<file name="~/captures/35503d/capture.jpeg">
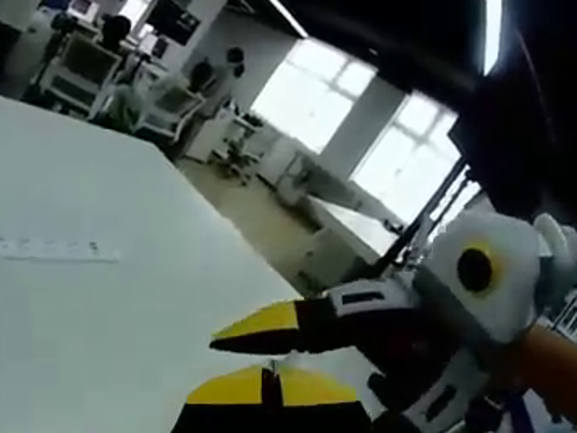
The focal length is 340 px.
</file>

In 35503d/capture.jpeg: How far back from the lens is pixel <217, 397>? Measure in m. 0.08
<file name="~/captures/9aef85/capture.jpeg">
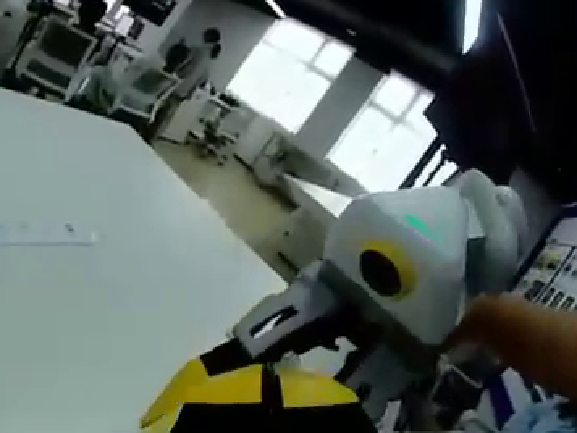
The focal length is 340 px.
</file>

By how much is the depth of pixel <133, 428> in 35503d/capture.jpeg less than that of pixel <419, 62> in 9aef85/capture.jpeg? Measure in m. 3.71
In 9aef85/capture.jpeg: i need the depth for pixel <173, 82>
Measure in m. 2.80
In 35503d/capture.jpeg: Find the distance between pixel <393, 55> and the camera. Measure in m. 4.26
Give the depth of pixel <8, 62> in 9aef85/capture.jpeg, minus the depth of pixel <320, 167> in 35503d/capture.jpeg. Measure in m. -3.16
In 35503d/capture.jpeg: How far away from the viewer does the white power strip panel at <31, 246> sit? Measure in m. 0.38
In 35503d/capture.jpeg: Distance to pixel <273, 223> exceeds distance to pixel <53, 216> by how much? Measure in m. 3.67
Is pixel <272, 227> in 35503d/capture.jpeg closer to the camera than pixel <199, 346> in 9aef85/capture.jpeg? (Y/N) N.
